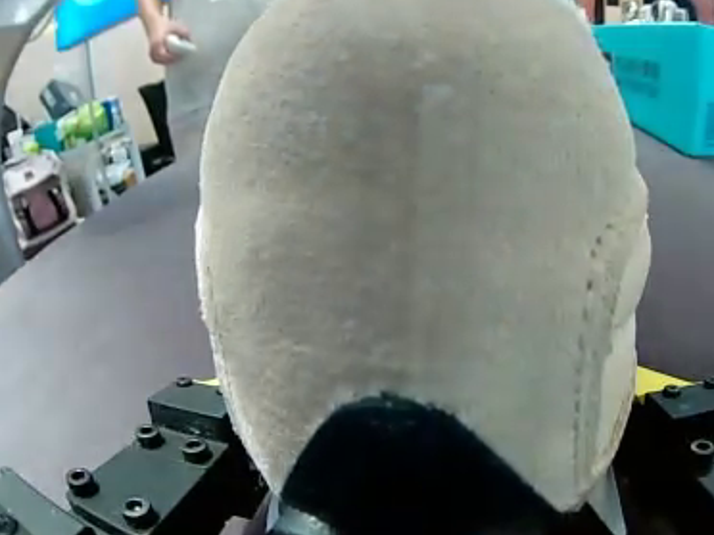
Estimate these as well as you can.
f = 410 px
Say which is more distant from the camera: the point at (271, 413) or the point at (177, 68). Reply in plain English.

The point at (177, 68).

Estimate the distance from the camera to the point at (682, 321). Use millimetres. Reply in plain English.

I'd estimate 131 mm.

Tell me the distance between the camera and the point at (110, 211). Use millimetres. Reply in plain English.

That's 386 mm.

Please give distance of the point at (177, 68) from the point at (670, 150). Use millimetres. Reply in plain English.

Just about 998 mm.

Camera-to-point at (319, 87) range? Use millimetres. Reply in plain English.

That's 48 mm.

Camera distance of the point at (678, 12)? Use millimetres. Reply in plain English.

I'd say 2722 mm.

